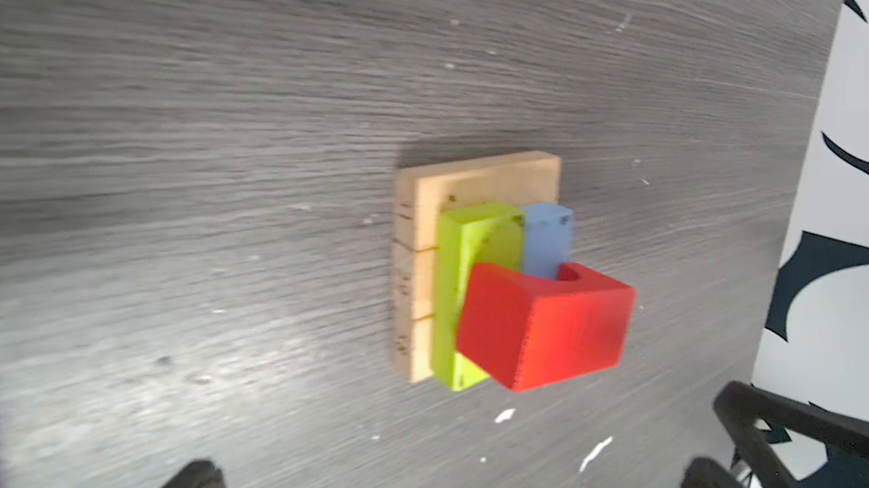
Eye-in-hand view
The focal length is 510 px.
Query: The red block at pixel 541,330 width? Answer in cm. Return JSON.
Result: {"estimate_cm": 3.2}
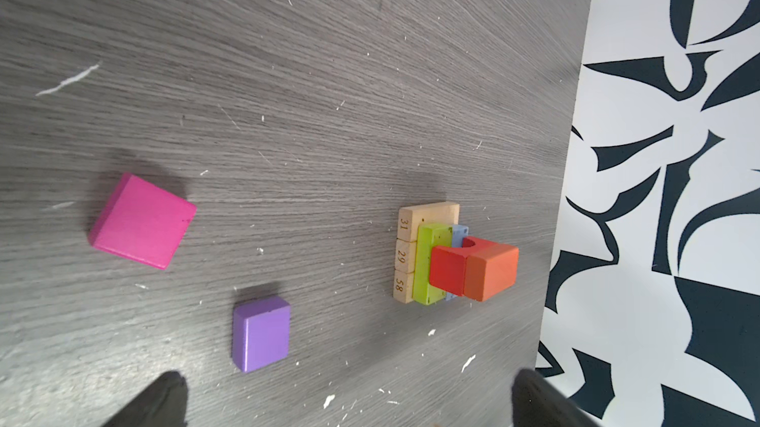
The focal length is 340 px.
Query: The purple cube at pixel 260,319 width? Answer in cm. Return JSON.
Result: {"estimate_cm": 3.2}
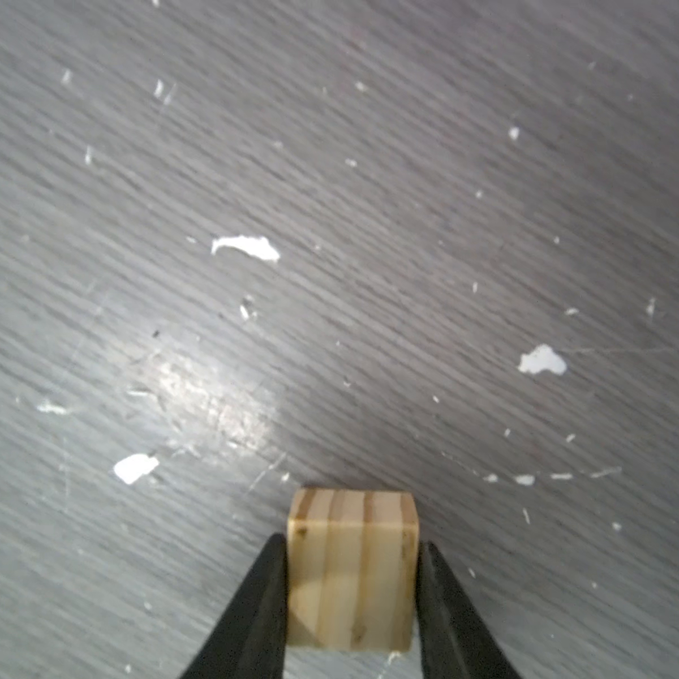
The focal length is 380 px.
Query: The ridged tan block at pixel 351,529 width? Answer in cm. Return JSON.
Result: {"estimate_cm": 2.7}
